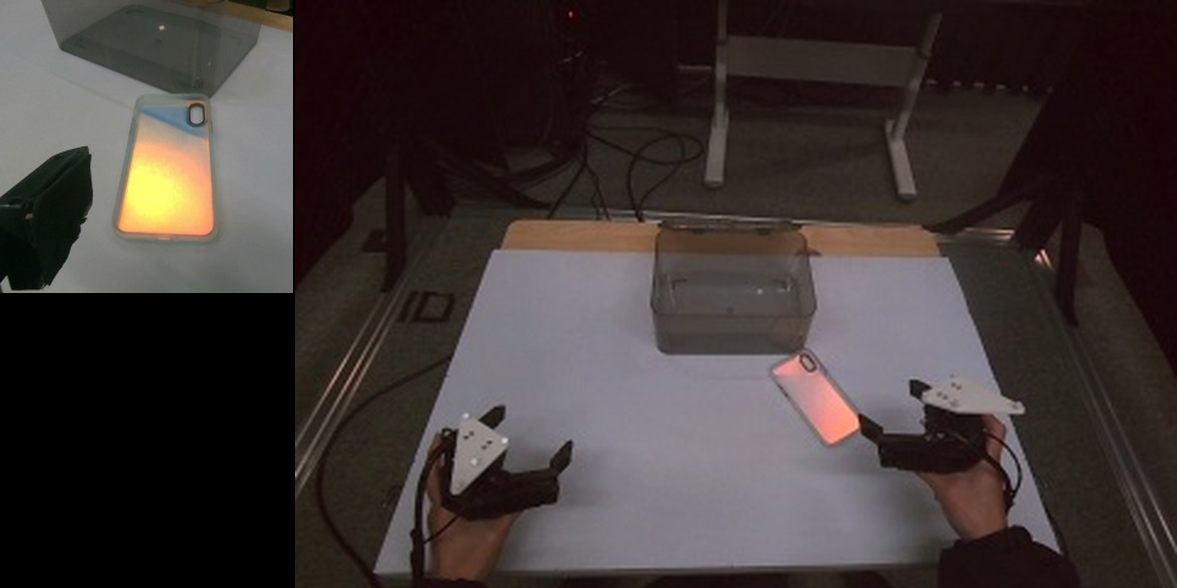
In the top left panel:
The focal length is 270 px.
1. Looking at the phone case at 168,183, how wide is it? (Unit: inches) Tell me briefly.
In reality, the phone case at 168,183 is 2.8 in wide.
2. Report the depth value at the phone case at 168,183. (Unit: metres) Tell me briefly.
The range from the camera to the phone case at 168,183 is 0.213 m.
